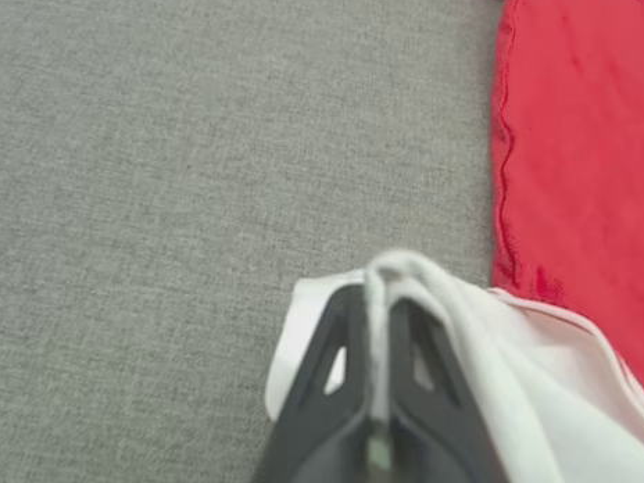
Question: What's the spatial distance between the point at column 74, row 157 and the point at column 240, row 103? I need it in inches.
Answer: 2.4 in.

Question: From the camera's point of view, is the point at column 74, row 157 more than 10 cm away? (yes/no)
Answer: Yes.

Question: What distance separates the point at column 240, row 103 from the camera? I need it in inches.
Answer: 9.5 in.

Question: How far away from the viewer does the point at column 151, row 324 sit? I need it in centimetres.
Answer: 18.1 cm.

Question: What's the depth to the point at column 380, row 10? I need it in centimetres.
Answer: 30.1 cm.

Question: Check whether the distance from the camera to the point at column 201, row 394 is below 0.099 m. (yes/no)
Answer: No.

